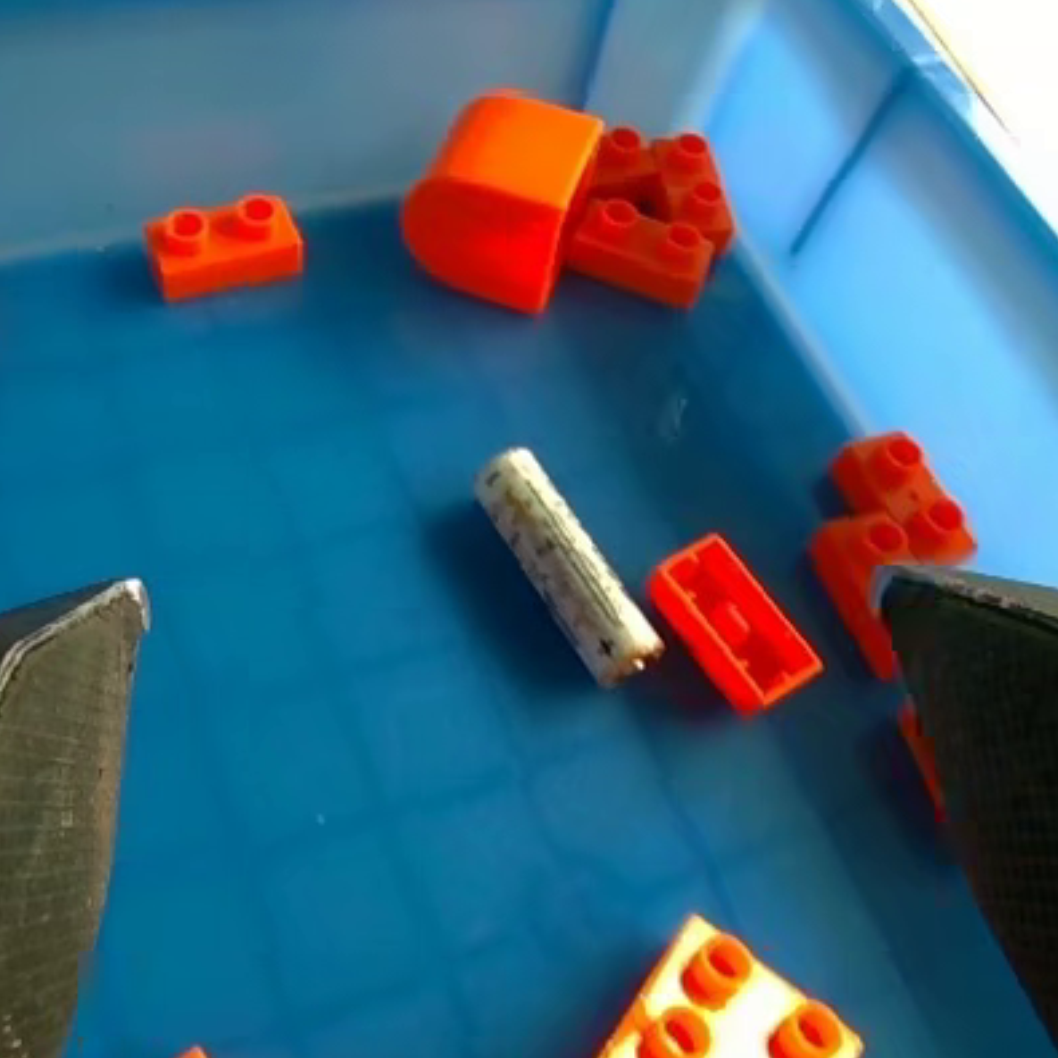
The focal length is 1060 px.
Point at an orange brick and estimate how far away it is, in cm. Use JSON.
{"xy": [735, 620], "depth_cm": 18.3}
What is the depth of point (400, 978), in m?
0.155
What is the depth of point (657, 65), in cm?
23.3
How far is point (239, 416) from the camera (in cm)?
20.1
